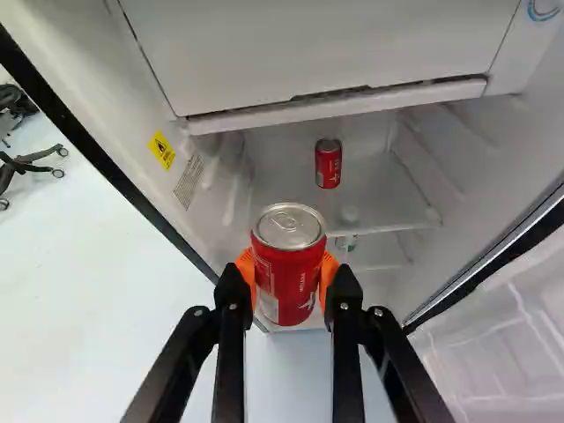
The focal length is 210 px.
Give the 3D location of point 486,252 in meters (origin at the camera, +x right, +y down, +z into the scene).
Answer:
(0.301, 0.049, 0.316)

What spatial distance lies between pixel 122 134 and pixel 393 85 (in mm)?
266

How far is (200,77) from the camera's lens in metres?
0.194

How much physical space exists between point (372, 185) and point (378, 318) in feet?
1.439

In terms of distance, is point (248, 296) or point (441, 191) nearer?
point (248, 296)

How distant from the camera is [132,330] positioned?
2.431 ft

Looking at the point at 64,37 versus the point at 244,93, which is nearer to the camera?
the point at 64,37

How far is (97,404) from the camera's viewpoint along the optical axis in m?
0.608

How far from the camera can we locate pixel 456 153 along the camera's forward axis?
336 millimetres

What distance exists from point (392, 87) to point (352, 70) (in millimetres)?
59

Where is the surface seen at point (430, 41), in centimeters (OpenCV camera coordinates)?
(12.4, -15.7, 18.0)

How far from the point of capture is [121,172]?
0.186 metres

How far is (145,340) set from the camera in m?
0.713

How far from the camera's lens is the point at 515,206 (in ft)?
0.830

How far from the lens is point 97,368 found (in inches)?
26.44

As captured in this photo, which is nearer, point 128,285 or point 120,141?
point 120,141

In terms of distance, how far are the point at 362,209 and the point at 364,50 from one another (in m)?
0.318

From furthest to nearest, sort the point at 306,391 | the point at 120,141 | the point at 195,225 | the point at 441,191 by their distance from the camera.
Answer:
the point at 306,391 → the point at 441,191 → the point at 195,225 → the point at 120,141

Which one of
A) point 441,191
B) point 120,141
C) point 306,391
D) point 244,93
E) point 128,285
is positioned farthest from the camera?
point 128,285

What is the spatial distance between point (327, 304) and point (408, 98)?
0.767 feet

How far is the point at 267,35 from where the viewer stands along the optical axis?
0.168m

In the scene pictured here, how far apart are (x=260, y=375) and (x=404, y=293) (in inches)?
18.70

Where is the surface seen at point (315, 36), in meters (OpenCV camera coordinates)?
(0.022, -0.151, 0.170)
